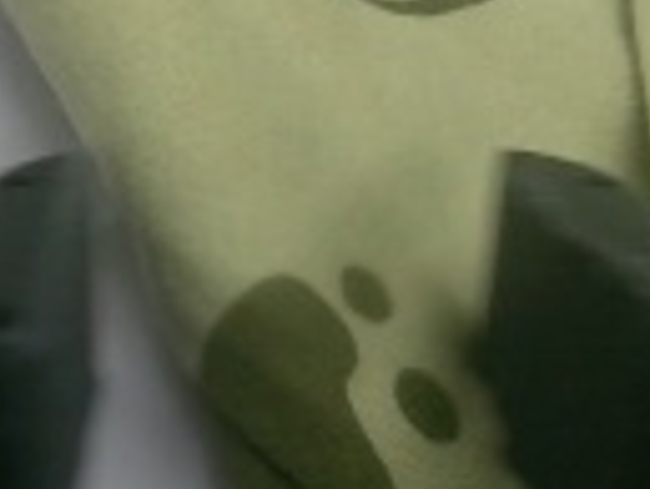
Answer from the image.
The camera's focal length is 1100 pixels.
Measured from the camera, the garment at 365,123 is 0.111 m away.
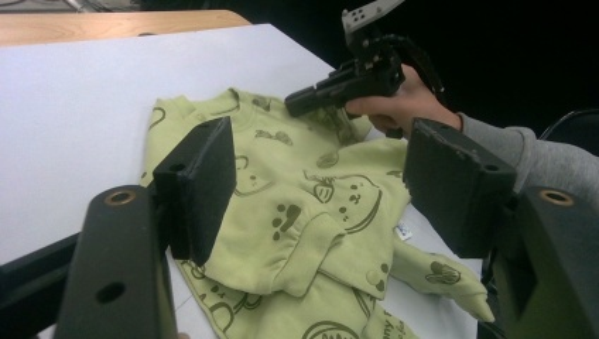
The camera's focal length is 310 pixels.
Measured from the camera, the point at 572,132 is 0.933 m away.
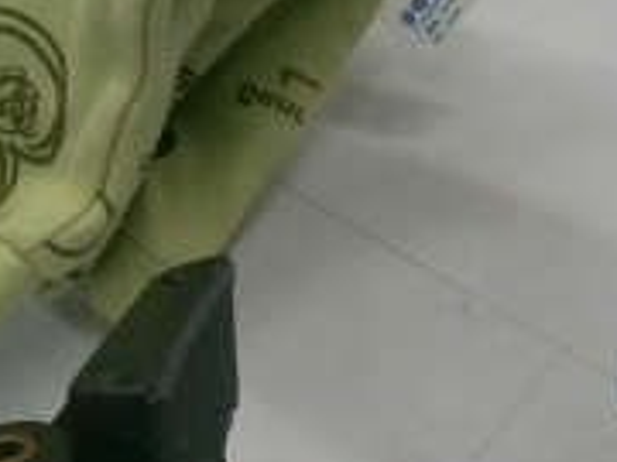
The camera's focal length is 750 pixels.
Measured from the camera, the point at 200,354 is 0.083 m away.
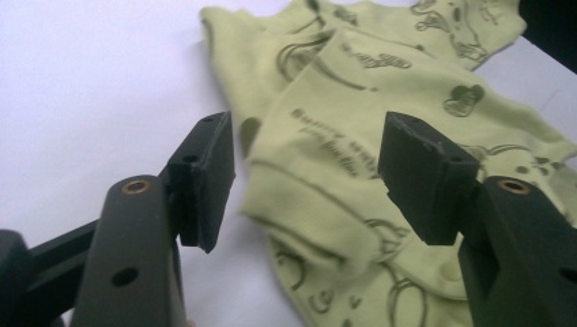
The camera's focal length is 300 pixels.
Measured from the camera, the folded-over sleeve cuff at 300,205 is 0.128 m away.
